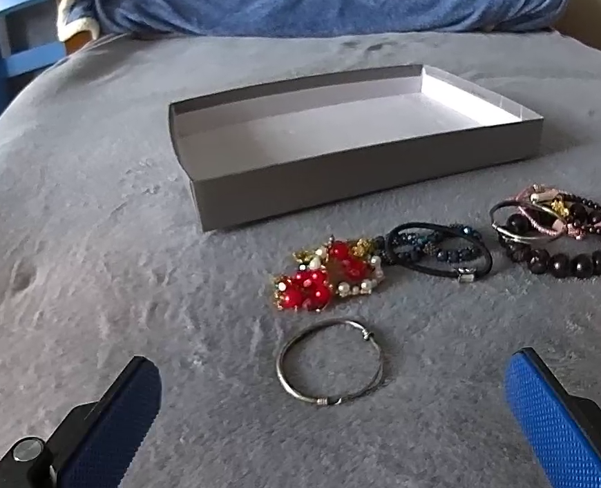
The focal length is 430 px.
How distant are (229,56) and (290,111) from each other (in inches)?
14.34

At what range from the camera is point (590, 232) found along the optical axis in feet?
0.746

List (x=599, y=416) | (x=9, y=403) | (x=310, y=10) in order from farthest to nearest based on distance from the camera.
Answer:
(x=310, y=10) → (x=9, y=403) → (x=599, y=416)

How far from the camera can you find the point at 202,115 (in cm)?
40.1

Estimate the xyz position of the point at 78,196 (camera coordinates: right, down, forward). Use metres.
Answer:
(-0.187, -0.039, 0.322)

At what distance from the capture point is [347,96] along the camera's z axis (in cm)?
44.3

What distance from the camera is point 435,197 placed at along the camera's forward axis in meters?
0.283

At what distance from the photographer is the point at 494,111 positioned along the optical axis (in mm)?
370

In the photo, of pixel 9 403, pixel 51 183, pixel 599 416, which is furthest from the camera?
pixel 51 183

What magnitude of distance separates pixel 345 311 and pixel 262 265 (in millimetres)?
59

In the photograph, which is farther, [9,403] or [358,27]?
[358,27]

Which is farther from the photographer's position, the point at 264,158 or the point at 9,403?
the point at 264,158

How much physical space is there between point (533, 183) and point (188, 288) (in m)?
0.262

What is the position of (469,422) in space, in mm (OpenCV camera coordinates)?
(64, 70, 146)

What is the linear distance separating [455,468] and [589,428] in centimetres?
7.9

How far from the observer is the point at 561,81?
0.550 m

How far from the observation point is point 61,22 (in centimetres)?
85.9

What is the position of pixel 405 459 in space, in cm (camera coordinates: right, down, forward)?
(3.7, 7.8, 13.7)

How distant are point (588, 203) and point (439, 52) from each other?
0.529m

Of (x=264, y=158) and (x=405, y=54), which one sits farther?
(x=405, y=54)

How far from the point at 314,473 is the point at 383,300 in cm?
9.8

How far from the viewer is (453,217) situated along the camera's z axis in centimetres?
26.3

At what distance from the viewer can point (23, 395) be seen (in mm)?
166
